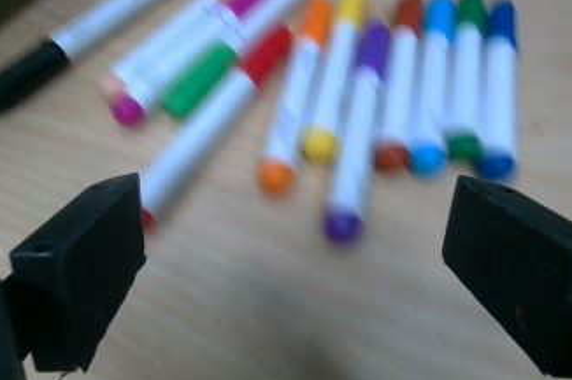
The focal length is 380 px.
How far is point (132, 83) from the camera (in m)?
0.18
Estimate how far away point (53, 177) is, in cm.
16.4
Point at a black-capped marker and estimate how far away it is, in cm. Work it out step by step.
Position in the image: (16, 81)
Edges: (61, 27), (82, 55)
Span in pixels = √((82 - 61)² + (55 - 27)²) = 35 px
Physical span ≈ 1.7 cm
Depth = focal length × physical span / span in pixels = 380 × 1.7 / 35 = 18.5 cm
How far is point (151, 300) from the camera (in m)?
0.14
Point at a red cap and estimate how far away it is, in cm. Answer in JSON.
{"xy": [271, 51], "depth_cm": 19.5}
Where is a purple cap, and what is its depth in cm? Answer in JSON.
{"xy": [376, 39], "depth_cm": 20.0}
